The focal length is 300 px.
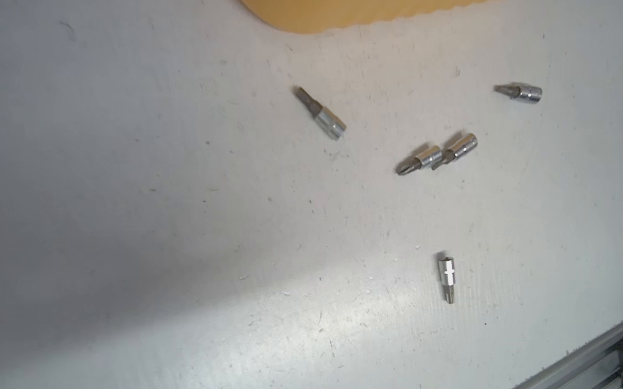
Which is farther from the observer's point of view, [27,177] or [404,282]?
[404,282]

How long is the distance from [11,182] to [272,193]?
0.397ft

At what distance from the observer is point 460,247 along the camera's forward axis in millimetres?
233

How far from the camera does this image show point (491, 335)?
241 mm

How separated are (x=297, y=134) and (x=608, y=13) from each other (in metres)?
0.342

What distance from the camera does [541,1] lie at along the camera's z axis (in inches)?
10.62

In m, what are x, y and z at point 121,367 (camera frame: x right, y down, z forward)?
(-0.100, 0.087, 0.159)

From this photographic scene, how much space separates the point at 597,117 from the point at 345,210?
0.931 ft

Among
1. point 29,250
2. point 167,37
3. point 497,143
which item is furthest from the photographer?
point 497,143

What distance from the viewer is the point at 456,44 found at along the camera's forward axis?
237 millimetres

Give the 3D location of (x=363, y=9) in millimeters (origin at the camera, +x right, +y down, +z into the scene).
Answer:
(28, -92, 173)

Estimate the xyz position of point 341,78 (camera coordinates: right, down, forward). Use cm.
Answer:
(2.0, -6.9, 20.5)

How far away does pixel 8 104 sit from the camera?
15.1 cm

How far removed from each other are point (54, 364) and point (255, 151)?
0.144 meters

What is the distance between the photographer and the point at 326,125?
0.634 ft

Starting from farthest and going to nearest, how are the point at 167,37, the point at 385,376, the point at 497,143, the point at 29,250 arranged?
the point at 497,143
the point at 385,376
the point at 167,37
the point at 29,250

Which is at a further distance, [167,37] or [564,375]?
[564,375]

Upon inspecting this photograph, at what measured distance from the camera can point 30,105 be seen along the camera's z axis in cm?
15.3

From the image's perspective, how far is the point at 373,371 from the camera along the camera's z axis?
20.5 centimetres

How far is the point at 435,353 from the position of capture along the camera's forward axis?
222mm

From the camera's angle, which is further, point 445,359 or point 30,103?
point 445,359

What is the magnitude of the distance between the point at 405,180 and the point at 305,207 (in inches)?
3.06

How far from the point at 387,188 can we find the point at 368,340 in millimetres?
101
